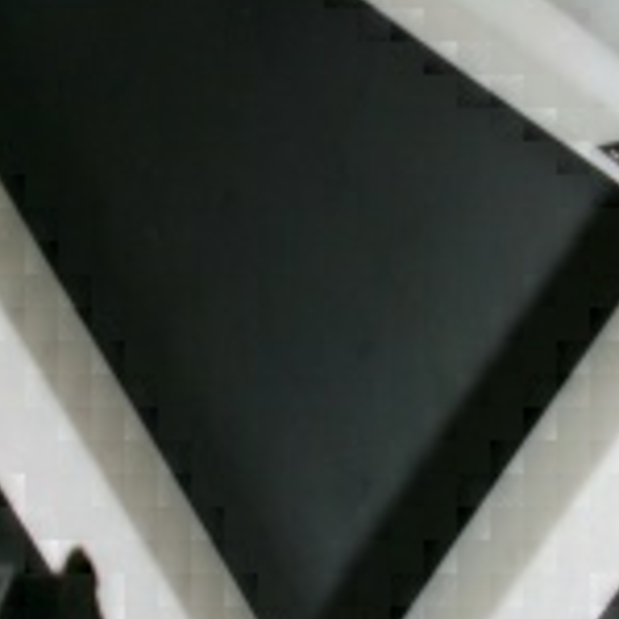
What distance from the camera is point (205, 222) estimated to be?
0.194 metres

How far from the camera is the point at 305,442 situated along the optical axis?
0.204m

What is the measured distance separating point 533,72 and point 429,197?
2.32 inches

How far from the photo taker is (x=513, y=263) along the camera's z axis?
0.196 meters

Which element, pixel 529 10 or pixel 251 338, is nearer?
pixel 529 10

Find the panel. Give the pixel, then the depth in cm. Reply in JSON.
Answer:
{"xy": [525, 18], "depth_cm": 12.6}

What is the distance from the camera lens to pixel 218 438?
20.3cm

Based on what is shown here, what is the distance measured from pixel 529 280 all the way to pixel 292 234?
72 millimetres

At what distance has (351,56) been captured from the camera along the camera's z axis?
0.188 meters

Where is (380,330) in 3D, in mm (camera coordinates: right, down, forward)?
(22, 4, 199)

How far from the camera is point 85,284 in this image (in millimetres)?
196

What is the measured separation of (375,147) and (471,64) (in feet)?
0.137

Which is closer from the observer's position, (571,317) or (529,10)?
(529,10)

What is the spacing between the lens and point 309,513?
207 millimetres

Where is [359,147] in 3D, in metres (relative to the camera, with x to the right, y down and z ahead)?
(0.015, -0.027, 0.191)

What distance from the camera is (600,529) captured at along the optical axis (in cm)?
18.1

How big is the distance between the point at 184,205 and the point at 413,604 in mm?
97
